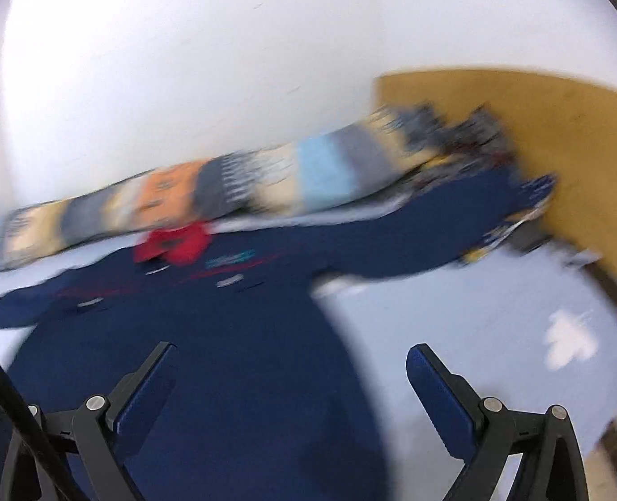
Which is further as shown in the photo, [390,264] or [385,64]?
[385,64]

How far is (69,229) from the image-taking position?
576 millimetres

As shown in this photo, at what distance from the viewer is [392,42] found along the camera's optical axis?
0.983 meters

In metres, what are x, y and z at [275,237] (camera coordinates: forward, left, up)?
(0.539, 0.065, 0.025)

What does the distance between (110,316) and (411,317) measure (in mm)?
448

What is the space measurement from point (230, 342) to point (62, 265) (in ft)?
2.047

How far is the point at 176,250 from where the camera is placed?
509 millimetres

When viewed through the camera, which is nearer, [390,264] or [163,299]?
[163,299]

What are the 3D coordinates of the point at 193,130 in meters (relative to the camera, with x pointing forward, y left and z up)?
(1.032, 0.487, 0.525)

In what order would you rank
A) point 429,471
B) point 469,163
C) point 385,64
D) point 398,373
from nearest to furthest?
point 429,471 < point 398,373 < point 469,163 < point 385,64

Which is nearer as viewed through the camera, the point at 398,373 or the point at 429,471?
the point at 429,471

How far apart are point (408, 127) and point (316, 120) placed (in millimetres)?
670

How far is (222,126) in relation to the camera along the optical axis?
106.3cm

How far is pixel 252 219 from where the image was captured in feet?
2.165

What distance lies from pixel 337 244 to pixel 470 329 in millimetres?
273

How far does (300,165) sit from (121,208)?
0.493 meters

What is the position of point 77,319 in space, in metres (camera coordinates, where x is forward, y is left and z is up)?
(0.330, 0.387, -0.111)

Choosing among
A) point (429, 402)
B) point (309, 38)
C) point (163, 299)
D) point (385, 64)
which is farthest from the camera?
point (385, 64)

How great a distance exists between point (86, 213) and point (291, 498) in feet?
2.663

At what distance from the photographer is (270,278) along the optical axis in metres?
0.411

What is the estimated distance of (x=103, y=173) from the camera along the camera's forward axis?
97.8 centimetres

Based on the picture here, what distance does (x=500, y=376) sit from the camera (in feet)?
0.782

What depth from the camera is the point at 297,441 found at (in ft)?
0.639
